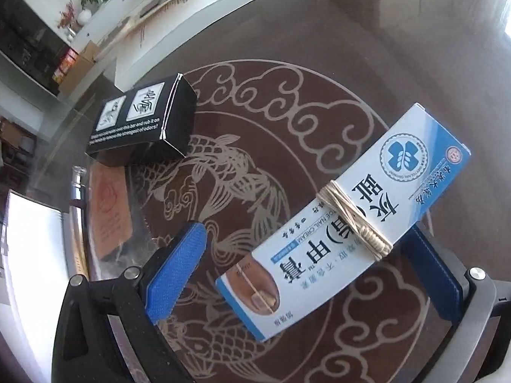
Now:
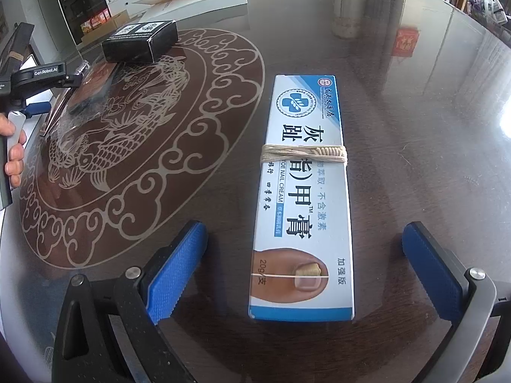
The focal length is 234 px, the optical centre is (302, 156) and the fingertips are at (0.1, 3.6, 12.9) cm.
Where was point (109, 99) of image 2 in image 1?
[156, 240]
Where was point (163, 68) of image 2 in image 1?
[213, 169]
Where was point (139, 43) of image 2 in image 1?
[148, 142]
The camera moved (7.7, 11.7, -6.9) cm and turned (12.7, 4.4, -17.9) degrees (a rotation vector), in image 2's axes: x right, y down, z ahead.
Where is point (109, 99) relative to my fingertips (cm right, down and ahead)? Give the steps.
Same point in image 1: (156, 240)
Lens distortion: too large to triangulate
Estimated depth: about 18.9 cm
Right of the camera: about -21.6 cm
Down from the camera: about -6.3 cm
From the fingertips = (right, down, depth) - fingertips = (-21.6, -6.3, 18.9) - (0.1, 3.6, 12.9) = (-21.7, -9.9, 6.0) cm
Is that point where the fingertips would close? no
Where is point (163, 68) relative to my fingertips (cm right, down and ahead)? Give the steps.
Same point in image 1: (213, 169)
Lens distortion: too large to triangulate
Estimated depth: about 21.2 cm
Right of the camera: about -15.3 cm
Down from the camera: about -9.7 cm
From the fingertips = (right, down, depth) - fingertips = (-15.3, -9.7, 21.2) - (0.1, 3.6, 12.9) = (-15.4, -13.3, 8.3) cm
Is that point where the fingertips would close? no
